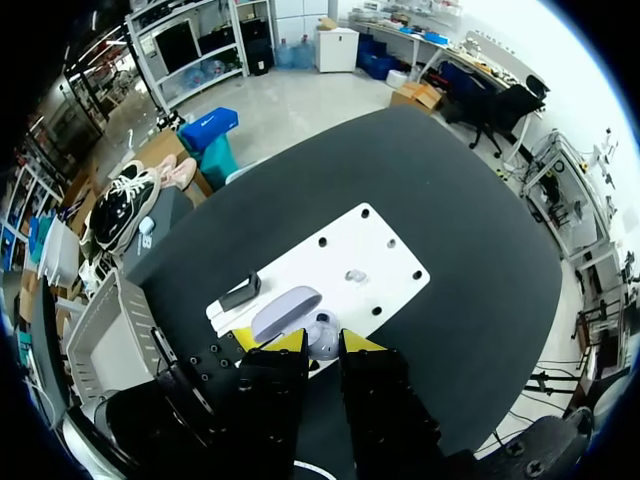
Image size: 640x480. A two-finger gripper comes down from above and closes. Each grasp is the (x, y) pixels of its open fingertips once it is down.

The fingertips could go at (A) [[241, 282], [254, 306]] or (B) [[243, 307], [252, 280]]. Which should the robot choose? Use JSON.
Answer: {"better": "A", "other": "too_narrow"}

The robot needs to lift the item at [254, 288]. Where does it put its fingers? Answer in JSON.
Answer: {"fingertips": [[237, 282], [253, 309]]}

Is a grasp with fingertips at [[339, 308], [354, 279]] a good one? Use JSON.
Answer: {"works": false, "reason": "finger_hits_object"}

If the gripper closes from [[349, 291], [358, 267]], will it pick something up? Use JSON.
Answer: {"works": true}

